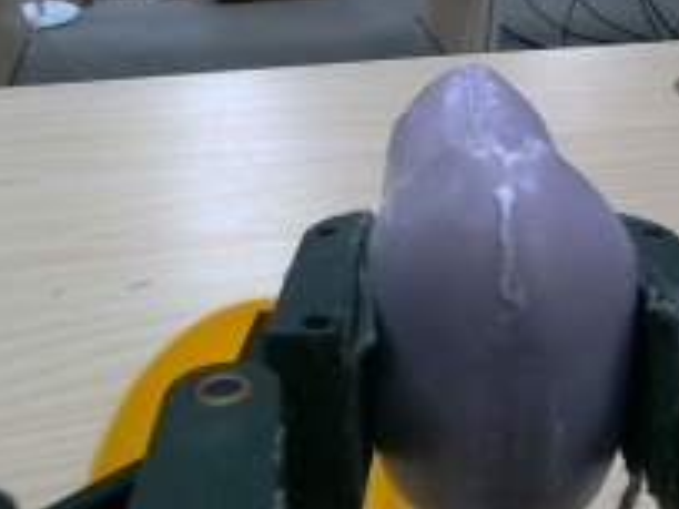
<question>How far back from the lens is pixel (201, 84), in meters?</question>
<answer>0.473 m</answer>
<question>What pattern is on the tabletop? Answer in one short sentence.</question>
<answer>It has a pale grain with fine streaks.</answer>
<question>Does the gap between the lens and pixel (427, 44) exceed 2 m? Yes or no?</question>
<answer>yes</answer>
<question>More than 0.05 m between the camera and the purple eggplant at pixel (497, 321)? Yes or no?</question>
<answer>yes</answer>
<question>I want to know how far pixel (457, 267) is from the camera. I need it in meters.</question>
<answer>0.076 m</answer>
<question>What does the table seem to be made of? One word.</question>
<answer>Wood</answer>
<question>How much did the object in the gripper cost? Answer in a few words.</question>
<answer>Can't tell from the photo.</answer>
